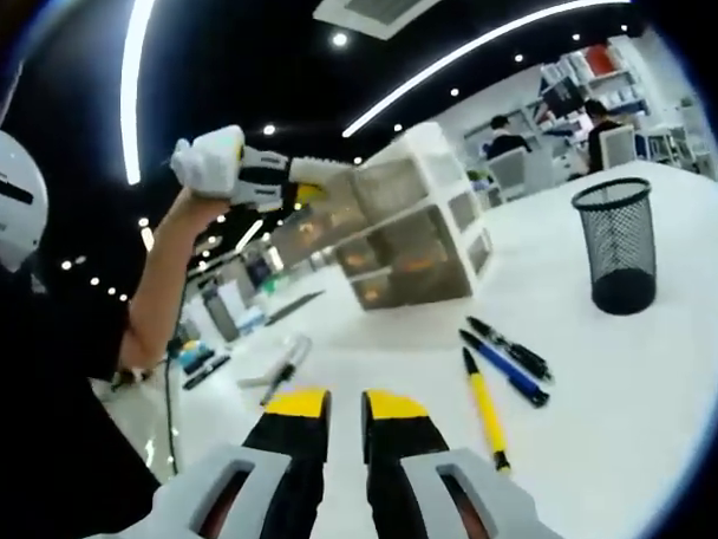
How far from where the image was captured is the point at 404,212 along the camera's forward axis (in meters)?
0.324

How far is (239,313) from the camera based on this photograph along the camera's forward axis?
144.3 cm

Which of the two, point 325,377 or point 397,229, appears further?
point 397,229

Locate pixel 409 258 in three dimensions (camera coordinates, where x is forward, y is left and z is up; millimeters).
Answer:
(350, -71, 16)

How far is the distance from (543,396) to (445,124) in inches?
225.74

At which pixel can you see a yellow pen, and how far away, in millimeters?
(484, 410), 135 millimeters

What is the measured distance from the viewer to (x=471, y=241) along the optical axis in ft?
1.116

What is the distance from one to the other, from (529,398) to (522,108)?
17.280 ft

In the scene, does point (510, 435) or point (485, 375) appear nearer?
point (510, 435)

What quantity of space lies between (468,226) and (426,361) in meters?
0.214

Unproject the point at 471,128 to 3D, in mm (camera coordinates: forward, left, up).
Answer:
(4210, -2354, 2919)

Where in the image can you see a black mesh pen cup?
(618, 246)

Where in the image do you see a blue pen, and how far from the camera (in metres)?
[504, 369], 0.162 metres

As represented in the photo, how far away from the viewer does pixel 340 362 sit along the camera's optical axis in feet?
1.071

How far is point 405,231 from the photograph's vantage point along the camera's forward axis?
0.335 metres

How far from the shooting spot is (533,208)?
59.9cm

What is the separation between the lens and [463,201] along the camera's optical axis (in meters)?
0.355

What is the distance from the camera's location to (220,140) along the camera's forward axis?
20.9 centimetres

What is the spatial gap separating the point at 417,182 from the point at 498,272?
7.52 inches

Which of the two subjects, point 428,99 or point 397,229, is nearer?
point 397,229
